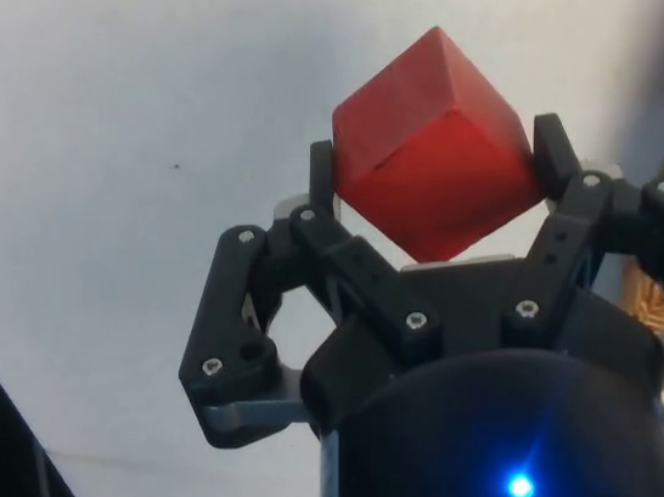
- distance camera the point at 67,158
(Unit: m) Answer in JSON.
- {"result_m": 0.415}
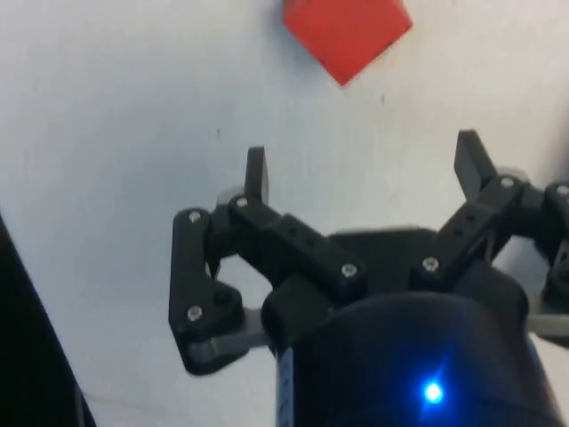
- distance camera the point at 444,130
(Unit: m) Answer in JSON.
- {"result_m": 0.372}
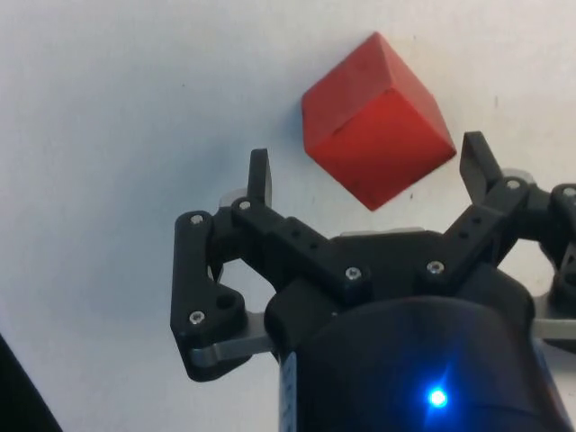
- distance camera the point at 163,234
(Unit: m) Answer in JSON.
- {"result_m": 0.342}
